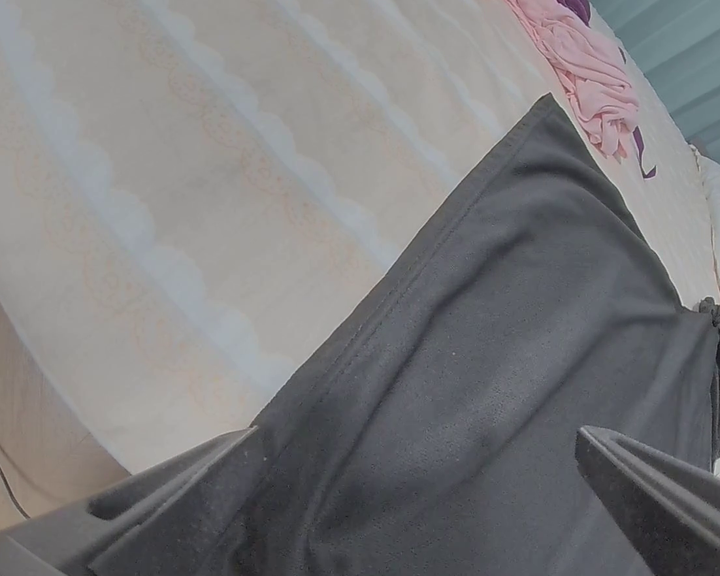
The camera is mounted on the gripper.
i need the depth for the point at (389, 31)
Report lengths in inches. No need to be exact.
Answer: The depth is 8 inches.
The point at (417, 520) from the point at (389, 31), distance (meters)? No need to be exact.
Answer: Roughly 0.30 meters.
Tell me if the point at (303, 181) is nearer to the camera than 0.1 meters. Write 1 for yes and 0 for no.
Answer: 0
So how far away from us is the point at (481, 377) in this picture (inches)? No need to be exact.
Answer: It's 6 inches away.
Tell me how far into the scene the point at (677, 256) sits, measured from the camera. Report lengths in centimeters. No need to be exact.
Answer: About 38 centimeters.
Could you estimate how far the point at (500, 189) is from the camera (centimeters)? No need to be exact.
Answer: 21 centimeters.
